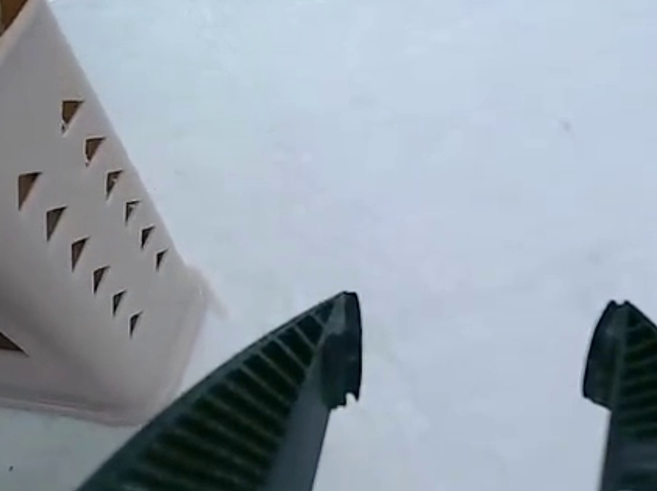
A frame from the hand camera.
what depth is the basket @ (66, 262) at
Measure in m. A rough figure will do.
Roughly 0.21 meters.
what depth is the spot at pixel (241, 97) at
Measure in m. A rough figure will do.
Roughly 0.39 meters.
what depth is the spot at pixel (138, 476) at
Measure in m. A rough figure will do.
Roughly 0.09 meters.
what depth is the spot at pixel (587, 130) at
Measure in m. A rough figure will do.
Roughly 0.34 meters.
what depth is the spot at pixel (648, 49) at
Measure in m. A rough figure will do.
Roughly 0.37 meters.
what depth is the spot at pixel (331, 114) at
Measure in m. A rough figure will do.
Roughly 0.37 meters.
